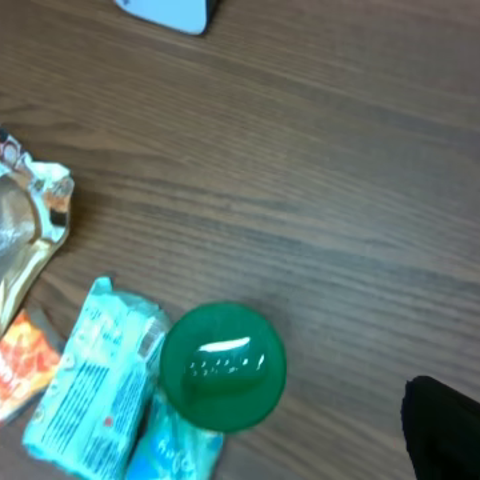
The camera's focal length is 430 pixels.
[request] Does going left move the gripper away from the pale green packet at (82, 428)?
[reply] Nope
[request] hey, in this photo is the teal packet at (176, 455) on the left or right side of the orange packet at (22, 360)?
[reply] Right
[request] For reaching the orange packet at (22, 360), does the teal packet at (176, 455) go up or down in the picture?
[reply] Up
